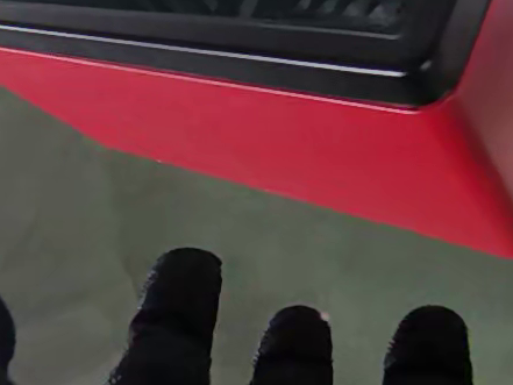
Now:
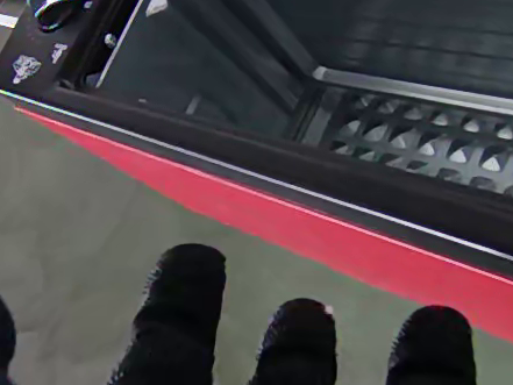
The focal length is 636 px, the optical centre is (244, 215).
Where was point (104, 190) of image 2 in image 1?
[33, 157]
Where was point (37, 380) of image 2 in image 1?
out of view
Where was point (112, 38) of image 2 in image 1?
out of view
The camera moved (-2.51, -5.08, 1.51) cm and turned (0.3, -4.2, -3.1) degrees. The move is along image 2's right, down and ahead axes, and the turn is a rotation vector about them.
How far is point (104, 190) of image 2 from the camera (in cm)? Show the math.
In image 1: (33, 157)
Lens distortion: small
Corrected for the turn = (33, 157) rotated by (-0.3, 4.2, 3.1) degrees = (87, 152)
Parallax in y = 152 − 190 = -38 px
Pixels from centre = 152 − 215 = -63 px
Depth = (focal length × move down − pixels from centre × move ahead) / parallax = (636 × (-5.08) − (-63) × 1.51) / (-38) = (-3230.88 − (-95.13)) / (-38) = -3135.75 / (-38) = 82.5 cm
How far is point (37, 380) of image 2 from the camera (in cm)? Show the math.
In image 1: out of view, so can't triangulate
Depth by eye ≈ 75.9 cm
